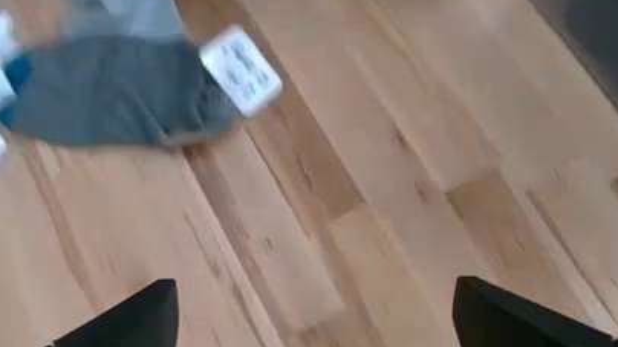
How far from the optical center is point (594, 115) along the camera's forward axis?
33.5 centimetres

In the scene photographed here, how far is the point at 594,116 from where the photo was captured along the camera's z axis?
0.34m

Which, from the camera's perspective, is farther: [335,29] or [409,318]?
[335,29]

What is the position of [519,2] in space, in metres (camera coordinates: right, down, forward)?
(0.144, -0.118, 0.362)

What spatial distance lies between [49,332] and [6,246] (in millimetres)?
66

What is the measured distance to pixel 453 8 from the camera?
14.24 inches

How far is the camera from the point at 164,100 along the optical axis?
33.5 centimetres

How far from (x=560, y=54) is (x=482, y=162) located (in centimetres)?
9.5

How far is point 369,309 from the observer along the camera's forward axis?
30.1 centimetres

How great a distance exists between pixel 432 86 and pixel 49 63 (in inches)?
10.43

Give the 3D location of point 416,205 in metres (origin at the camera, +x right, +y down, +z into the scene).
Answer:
(0.068, 0.021, 0.319)

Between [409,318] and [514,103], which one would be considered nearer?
[409,318]

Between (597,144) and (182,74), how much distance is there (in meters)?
0.27

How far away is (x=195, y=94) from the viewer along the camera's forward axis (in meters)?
0.33

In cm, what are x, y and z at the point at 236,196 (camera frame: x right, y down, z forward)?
(-4.8, 1.6, 32.3)

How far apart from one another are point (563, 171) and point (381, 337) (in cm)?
15.6

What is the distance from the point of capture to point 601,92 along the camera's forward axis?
340 millimetres

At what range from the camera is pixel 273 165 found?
0.33m

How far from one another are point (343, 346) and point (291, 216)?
0.284ft

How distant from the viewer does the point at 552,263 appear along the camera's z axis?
1.008 feet
